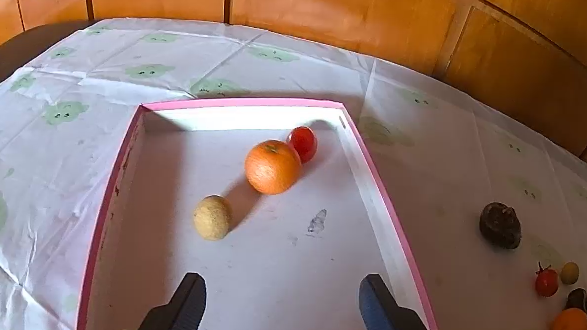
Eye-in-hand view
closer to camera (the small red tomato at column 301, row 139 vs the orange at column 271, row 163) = The orange.
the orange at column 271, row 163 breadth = 1.5 inches.
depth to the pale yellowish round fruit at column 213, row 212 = 7.2 inches.
